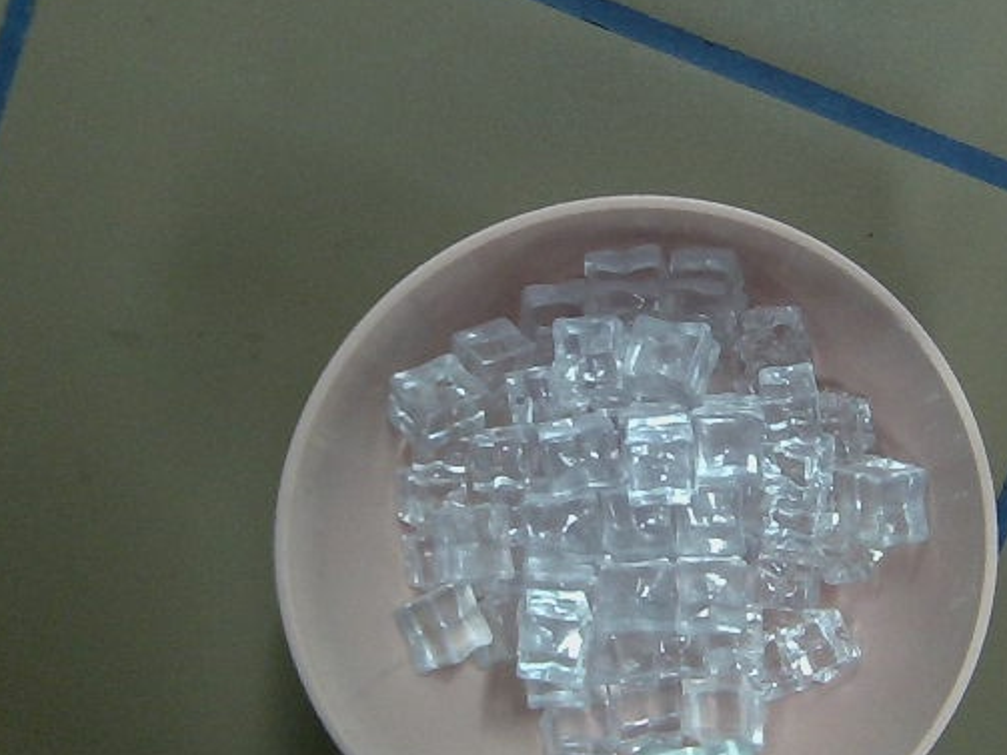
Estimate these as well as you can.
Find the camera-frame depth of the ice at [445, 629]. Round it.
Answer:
31 centimetres.
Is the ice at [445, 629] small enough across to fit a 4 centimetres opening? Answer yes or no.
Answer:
Yes.
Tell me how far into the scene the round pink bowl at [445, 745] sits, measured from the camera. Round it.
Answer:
31 centimetres.
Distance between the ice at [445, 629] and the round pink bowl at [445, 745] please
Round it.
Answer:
4 centimetres.
